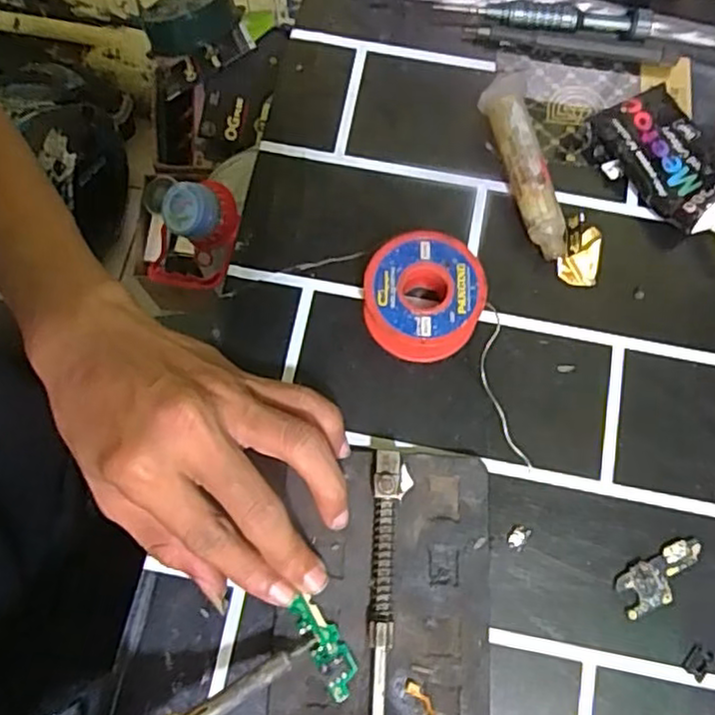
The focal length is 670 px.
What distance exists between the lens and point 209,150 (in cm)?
106.6

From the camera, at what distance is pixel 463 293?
11.71 inches

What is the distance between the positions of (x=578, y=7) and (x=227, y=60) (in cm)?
86.7

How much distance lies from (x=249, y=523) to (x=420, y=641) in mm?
89

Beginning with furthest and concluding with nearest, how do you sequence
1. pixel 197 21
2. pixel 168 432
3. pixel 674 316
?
pixel 197 21, pixel 674 316, pixel 168 432

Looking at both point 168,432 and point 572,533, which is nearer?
point 168,432

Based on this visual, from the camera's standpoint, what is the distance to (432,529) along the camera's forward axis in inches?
11.33

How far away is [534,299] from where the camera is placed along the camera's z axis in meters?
0.325

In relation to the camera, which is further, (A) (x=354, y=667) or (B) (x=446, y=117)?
(B) (x=446, y=117)

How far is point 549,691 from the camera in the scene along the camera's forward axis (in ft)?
0.916

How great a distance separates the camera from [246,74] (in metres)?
1.056

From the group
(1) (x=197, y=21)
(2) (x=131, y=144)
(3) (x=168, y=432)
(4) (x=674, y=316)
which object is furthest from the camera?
(2) (x=131, y=144)

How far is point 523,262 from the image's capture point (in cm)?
33.2

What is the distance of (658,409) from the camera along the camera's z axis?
312 millimetres

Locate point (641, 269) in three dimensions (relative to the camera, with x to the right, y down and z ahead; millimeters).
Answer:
(141, -44, 331)

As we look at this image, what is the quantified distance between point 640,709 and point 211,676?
0.584 ft

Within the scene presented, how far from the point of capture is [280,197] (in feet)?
1.116

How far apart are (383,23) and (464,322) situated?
18.4 centimetres

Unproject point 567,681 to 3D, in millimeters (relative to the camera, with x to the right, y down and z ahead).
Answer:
(88, 135, 280)

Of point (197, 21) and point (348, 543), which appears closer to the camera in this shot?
point (348, 543)

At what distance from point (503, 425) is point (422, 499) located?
5.1cm

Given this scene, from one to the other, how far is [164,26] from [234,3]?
0.128 m

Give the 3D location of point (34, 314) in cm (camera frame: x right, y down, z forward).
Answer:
(-14.4, -1.9, 29.9)
